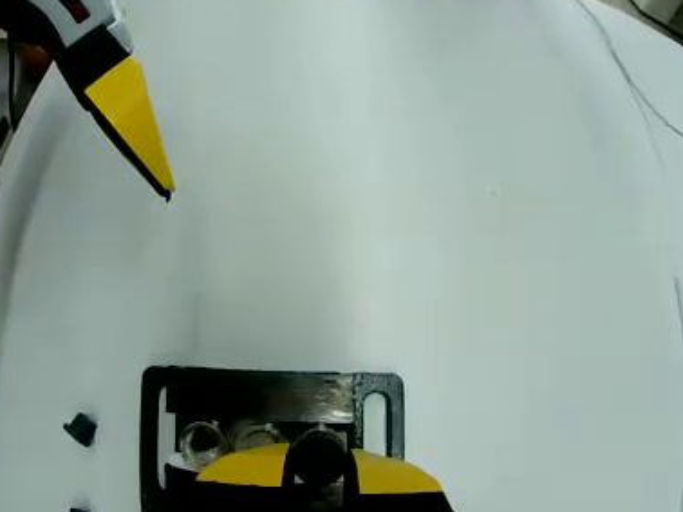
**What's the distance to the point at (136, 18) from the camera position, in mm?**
291mm

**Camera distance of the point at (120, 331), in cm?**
18.8cm

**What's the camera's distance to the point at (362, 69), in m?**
0.269m

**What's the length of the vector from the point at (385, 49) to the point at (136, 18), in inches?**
9.8in

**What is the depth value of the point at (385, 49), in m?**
0.281m

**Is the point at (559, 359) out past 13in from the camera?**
No

